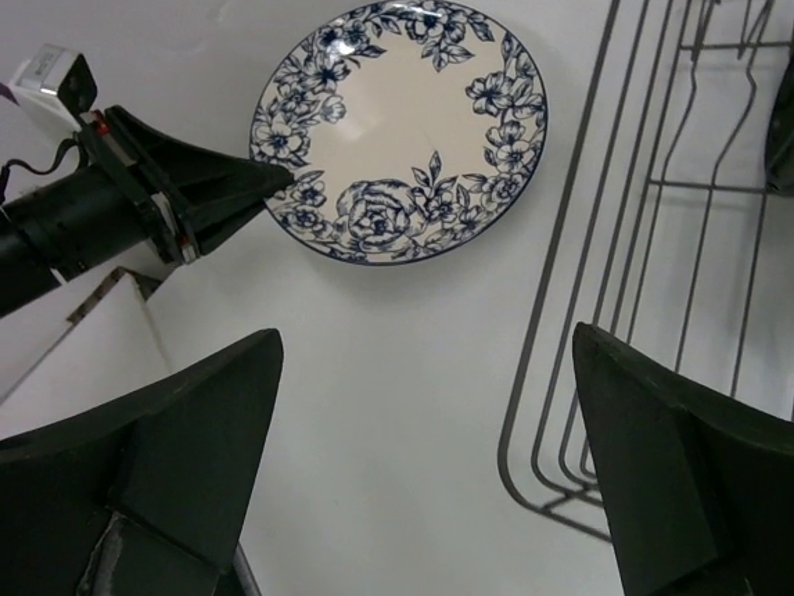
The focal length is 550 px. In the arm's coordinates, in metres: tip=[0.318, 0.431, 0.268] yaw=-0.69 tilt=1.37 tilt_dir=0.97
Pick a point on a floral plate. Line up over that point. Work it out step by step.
Floral plate: pixel (402, 132)
Spot straight below the gripper: (598, 452)
Gap right in the picture ≈ -0.091 m
Gap up in the picture ≈ 0.215 m
Picture right, in the arm's axes = (cos(yaw), sin(yaw)) = (cos(-0.69), sin(-0.69)) = (0.771, -0.637)
Picture up, in the arm's axes = (-sin(yaw), cos(yaw)) = (0.637, 0.771)
Move = gap right × picture right + gap up × picture up = -0.091 × (0.771, -0.637) + 0.215 × (0.637, 0.771) = (0.067, 0.224) m
New position = tip + move = (0.318, 0.431) + (0.067, 0.224) = (0.385, 0.655) m
Length of the move = √(0.067² + 0.224²) = 0.234 m
Lined up before the move (within 0.02 m)? 0.234 ≥ 0.02, so no
